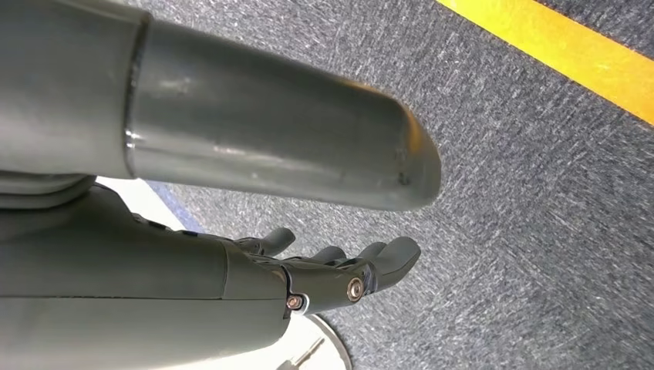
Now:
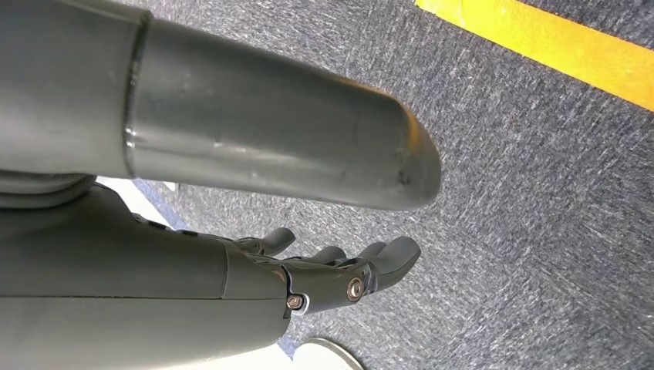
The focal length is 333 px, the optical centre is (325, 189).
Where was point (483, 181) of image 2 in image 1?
[461, 165]
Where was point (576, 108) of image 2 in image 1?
[554, 100]
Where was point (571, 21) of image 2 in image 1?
[558, 12]
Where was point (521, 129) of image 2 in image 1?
[501, 116]
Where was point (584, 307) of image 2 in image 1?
[543, 287]
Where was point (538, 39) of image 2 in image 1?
[525, 28]
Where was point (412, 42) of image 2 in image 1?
[403, 21]
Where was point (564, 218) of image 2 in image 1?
[533, 205]
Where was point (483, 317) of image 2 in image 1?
[451, 293]
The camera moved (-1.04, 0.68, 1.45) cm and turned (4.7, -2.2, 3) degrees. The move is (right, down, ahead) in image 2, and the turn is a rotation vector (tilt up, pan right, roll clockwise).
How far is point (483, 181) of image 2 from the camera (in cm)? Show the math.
Match in image 1: (461, 165)
Lens distortion: small
With the camera's turn undone = (461, 165) rotated by (-4.7, 2.2, -3) degrees = (475, 185)
Parallax in x = 475 - 483 = -8 px, too small to triangulate
Estimated depth: about 67.2 cm
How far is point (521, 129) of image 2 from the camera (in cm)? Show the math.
Match in image 1: (501, 116)
Lens distortion: small
With the camera's turn undone = (501, 116) rotated by (-4.7, 2.2, -3) degrees = (511, 134)
Parallax in x = 511 - 521 = -10 px
Pixels from centre = 511 - 325 = 186 px
Depth = (focal length * move right - pixels from centre * move ahead) / parallax = (333 * (-1.04) - 186 * 1.45) / (-10) = (-346.32 - 269.7) / (-10) = -616.02 / (-10) = 61.6 cm
